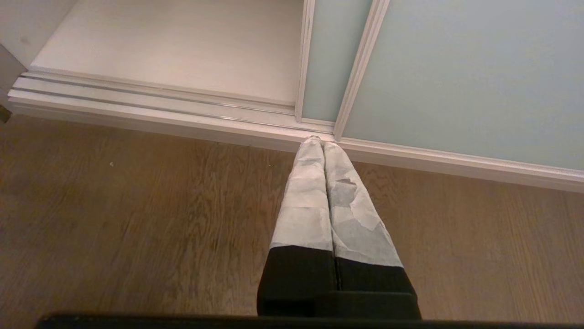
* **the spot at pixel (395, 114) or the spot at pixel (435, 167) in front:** the spot at pixel (395, 114)
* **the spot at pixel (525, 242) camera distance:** 73.0 centimeters
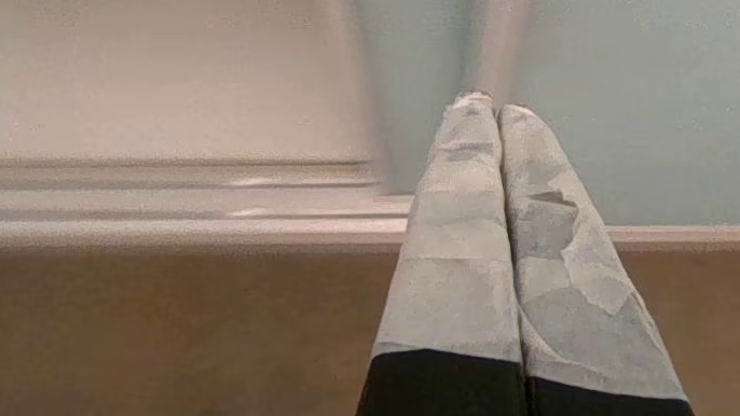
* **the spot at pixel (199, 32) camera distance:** 96.8 centimeters
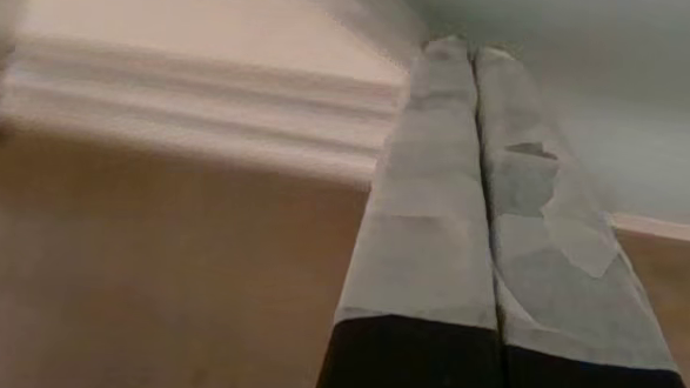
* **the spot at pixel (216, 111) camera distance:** 86.8 centimeters
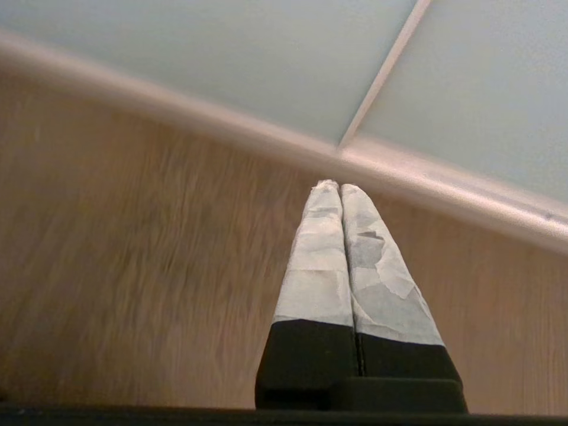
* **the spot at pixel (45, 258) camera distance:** 64.9 centimeters
